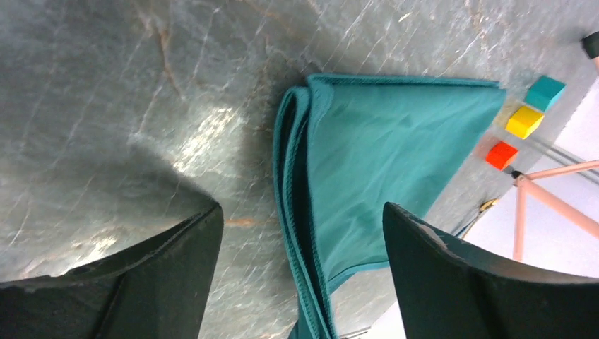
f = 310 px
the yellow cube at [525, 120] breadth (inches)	1.2
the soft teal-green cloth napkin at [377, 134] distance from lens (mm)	186
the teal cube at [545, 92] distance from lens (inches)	13.3
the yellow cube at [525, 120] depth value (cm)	36.3
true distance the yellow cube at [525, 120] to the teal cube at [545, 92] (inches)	1.5
